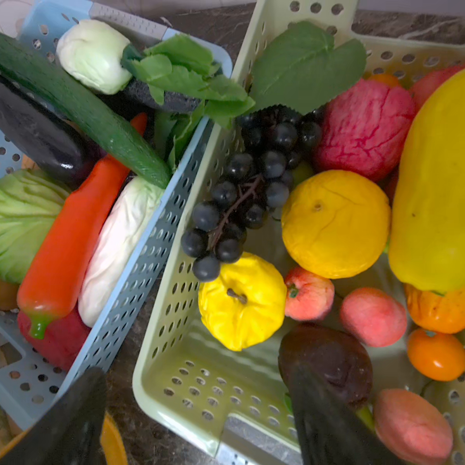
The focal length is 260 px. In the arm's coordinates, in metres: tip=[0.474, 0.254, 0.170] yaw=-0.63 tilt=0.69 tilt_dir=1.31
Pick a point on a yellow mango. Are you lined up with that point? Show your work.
Yellow mango: at (463, 173)
Where the gripper would land if lowered vertically: (233, 331)
Gap right in the picture ≈ 0.125 m
Gap up in the picture ≈ 0.084 m
Picture right, in the arm's axes = (cos(yaw), sin(yaw)) = (cos(-0.63), sin(-0.63)) = (0.808, -0.589)
Picture up, in the arm's axes = (-sin(yaw), cos(yaw)) = (0.589, 0.808)
Move = gap right × picture right + gap up × picture up = 0.125 × (0.808, -0.589) + 0.084 × (0.589, 0.808) = (0.150, -0.006) m
Goal = tip + move = (0.474, 0.254) + (0.150, -0.006) = (0.624, 0.248) m
Length of the move = √(0.150² + (-0.006)²) = 0.150 m
Lined up (within 0.02 m)? 0.150 ≥ 0.02, so no
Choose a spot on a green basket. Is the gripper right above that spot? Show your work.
Green basket: at (169, 362)
Where the gripper would land if lowered vertically: (233, 331)
Gap right in the picture ≈ -0.055 m
Gap up in the picture ≈ -0.029 m
Picture right, in the arm's axes = (cos(yaw), sin(yaw)) = (cos(-0.63), sin(-0.63)) = (0.808, -0.589)
Picture up, in the arm's axes = (-sin(yaw), cos(yaw)) = (0.589, 0.808)
Move = gap right × picture right + gap up × picture up = -0.055 × (0.808, -0.589) + (-0.029) × (0.589, 0.808) = (-0.062, 0.009) m
Goal = tip + move = (0.474, 0.254) + (-0.062, 0.009) = (0.412, 0.263) m
Length of the move = √((-0.062)² + 0.009²) = 0.063 m
Lined up (within 0.02 m)? 0.063 ≥ 0.02, so no
